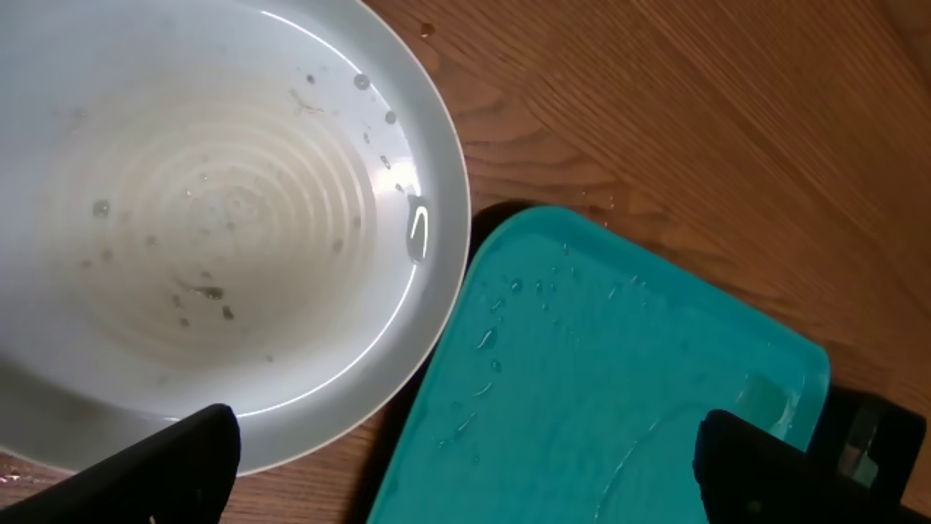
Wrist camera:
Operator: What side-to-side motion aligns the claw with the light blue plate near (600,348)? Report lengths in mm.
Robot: right 85
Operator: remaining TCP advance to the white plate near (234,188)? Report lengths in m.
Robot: 0.103
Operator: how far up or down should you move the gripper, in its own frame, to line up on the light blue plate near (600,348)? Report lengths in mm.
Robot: down 109
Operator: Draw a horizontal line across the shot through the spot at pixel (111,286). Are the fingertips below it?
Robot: yes
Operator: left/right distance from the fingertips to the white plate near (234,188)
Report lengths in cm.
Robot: left 8.8
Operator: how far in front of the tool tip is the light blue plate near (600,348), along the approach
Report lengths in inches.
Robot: 6.9
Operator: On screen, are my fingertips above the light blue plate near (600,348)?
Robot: no
